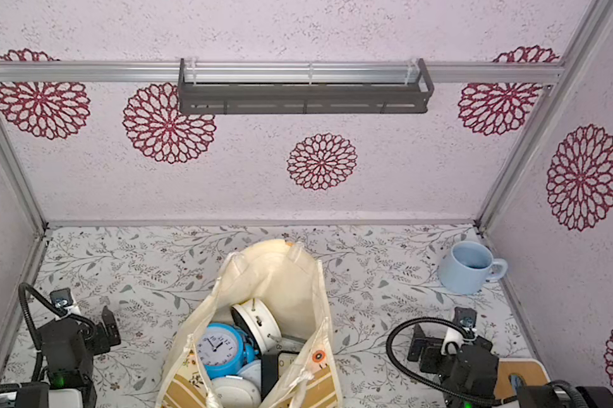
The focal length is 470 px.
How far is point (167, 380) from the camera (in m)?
0.783
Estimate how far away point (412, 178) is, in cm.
117.5
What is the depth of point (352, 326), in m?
1.038
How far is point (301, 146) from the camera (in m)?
1.111
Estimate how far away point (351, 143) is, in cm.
110.9
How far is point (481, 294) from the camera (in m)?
1.095
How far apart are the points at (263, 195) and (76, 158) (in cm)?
46.3
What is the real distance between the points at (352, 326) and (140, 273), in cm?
51.0
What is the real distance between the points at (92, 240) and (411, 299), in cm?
79.7
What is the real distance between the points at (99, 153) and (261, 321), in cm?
57.7
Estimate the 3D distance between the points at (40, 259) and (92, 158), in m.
0.287
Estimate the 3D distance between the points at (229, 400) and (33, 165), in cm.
75.1
